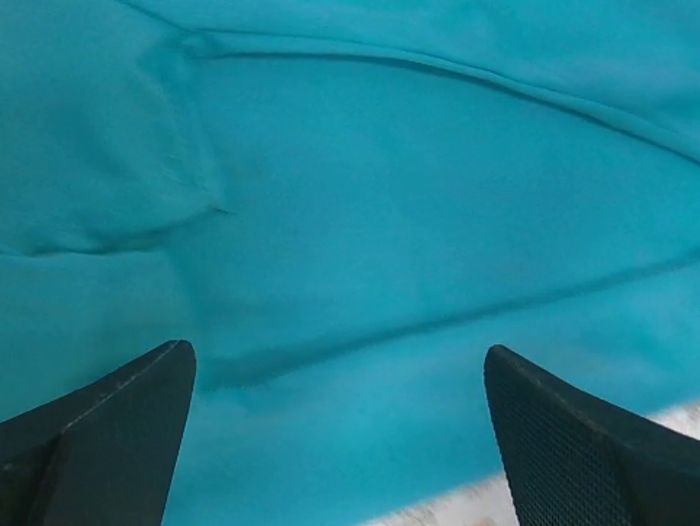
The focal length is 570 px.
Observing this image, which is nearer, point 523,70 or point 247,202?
point 247,202

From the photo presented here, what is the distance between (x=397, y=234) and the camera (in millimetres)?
223

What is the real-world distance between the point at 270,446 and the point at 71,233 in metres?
0.10

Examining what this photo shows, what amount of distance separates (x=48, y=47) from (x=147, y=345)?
92 millimetres

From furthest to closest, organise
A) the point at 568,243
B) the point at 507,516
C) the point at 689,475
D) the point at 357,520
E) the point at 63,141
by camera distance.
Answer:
the point at 507,516
the point at 568,243
the point at 357,520
the point at 63,141
the point at 689,475

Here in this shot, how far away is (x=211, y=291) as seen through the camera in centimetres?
19.2

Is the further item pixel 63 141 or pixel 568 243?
pixel 568 243

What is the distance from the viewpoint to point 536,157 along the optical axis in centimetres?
25.1

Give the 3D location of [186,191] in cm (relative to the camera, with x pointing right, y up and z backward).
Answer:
(-5.2, 2.3, -18.1)

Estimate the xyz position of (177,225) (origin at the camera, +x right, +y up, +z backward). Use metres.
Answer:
(-0.055, 0.012, -0.183)

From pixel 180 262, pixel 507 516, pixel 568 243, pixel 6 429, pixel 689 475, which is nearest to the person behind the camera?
pixel 689 475

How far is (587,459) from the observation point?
0.09 metres

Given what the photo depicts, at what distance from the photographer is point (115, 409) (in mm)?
100

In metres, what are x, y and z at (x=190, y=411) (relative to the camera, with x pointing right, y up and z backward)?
(-0.056, -0.052, -0.196)

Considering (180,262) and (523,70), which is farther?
(523,70)

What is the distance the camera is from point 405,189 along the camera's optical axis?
0.22 m

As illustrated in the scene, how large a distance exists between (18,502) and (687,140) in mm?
325

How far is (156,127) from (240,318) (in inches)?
2.73

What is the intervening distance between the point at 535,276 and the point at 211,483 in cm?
16.8

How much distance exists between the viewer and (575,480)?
90 millimetres

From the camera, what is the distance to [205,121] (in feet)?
0.59

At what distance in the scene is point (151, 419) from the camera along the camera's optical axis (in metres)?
0.12

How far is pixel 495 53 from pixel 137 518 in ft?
0.66
